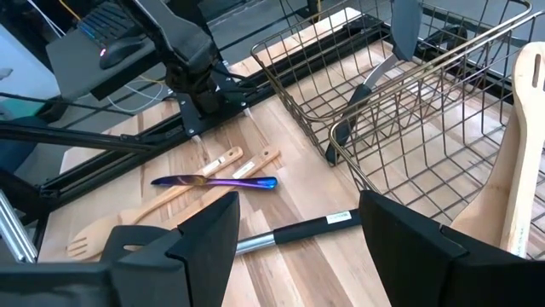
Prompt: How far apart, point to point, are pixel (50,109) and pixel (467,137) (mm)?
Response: They're about 3504 mm apart.

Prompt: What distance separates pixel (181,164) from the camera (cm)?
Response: Roughly 48.2 cm from the viewpoint.

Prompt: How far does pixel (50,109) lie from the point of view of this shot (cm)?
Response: 274.0 cm.

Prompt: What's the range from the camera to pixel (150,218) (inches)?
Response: 16.6 in, roughly.

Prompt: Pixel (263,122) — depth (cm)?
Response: Roughly 49.1 cm.

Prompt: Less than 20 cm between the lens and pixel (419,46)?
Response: no

